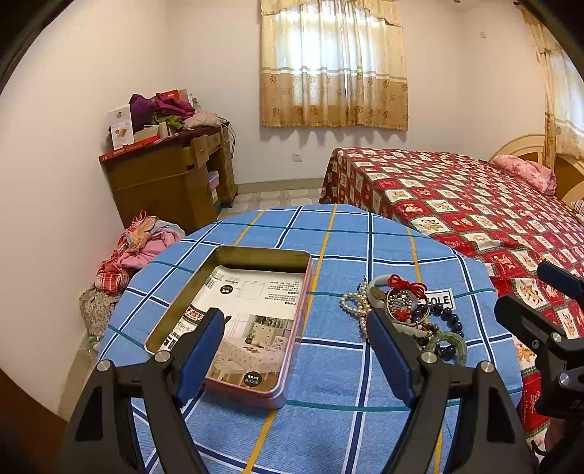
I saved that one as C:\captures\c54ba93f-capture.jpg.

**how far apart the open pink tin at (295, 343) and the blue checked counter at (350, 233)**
about 254 mm

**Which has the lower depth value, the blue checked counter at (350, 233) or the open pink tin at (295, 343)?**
the open pink tin

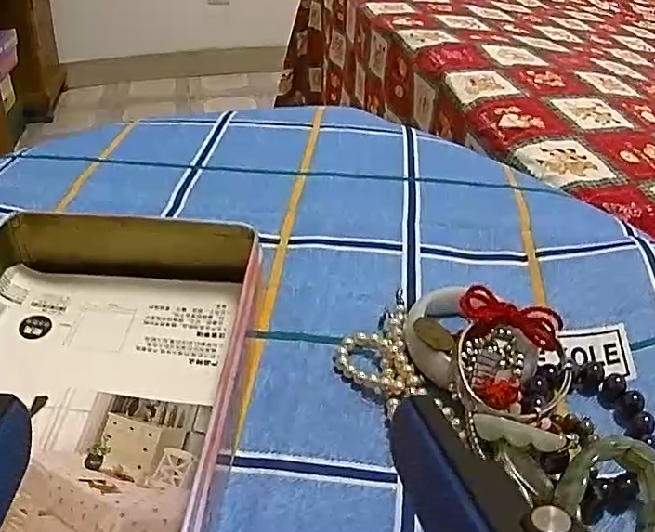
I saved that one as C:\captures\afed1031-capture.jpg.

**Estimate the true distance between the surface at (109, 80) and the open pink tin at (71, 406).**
about 2194 mm

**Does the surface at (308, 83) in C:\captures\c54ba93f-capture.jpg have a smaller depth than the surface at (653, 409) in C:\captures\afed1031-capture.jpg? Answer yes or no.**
no

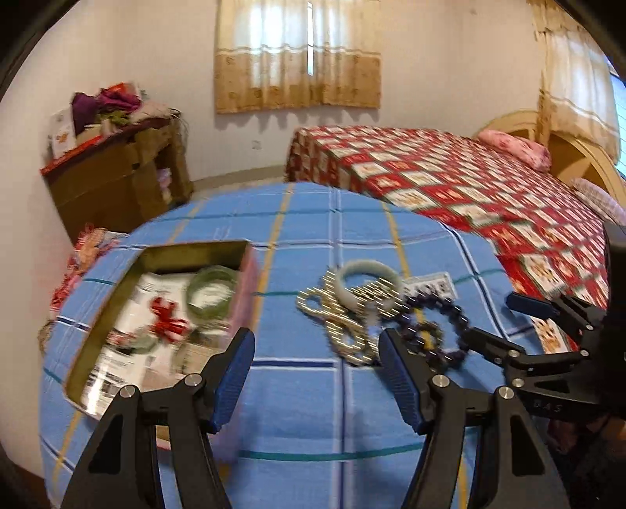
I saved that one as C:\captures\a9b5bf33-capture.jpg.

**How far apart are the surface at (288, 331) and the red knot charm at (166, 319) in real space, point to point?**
about 122 mm

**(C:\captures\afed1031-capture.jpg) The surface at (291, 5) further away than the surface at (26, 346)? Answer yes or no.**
yes

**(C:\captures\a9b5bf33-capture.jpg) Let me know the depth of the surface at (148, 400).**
about 60 mm

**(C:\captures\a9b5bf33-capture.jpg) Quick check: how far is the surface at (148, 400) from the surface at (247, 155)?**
about 2267 mm

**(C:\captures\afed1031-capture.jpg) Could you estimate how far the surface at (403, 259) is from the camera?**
about 343 mm

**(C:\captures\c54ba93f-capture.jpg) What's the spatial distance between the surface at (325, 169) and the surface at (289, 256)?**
about 2126 mm

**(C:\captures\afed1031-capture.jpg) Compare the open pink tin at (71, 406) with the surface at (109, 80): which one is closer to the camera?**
the open pink tin at (71, 406)

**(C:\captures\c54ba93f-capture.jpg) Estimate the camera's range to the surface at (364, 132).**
about 1992 mm

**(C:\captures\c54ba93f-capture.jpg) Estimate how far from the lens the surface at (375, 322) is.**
about 101 mm

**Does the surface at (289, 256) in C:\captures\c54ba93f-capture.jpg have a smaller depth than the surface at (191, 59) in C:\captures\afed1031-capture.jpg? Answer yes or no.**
yes

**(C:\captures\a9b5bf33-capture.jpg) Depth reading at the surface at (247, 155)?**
about 1963 mm

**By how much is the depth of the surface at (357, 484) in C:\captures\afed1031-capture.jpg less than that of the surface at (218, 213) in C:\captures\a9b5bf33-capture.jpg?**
129 mm

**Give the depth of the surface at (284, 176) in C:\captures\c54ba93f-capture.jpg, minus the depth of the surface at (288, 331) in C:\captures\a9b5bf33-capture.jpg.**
2051 mm

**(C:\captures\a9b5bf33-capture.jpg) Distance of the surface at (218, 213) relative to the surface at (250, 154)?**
about 1932 mm

